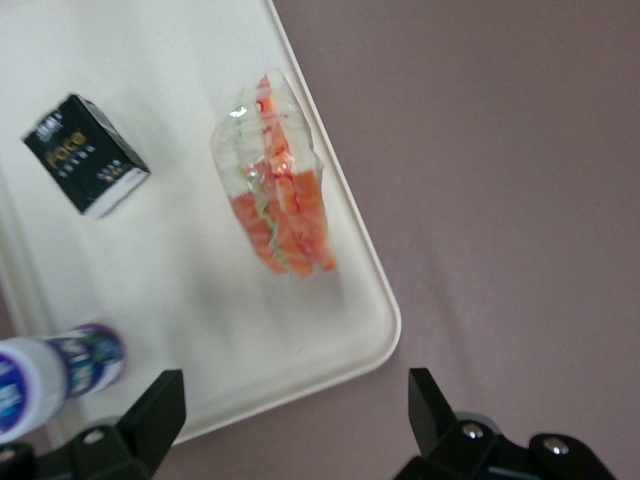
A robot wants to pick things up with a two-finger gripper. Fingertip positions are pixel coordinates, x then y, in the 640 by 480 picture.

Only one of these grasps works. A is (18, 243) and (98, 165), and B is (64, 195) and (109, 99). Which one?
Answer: B

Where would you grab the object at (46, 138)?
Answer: [[58, 197], [141, 123]]

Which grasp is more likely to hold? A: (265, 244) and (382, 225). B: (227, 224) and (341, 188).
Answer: B

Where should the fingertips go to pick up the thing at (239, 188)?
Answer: [[206, 180], [330, 141]]

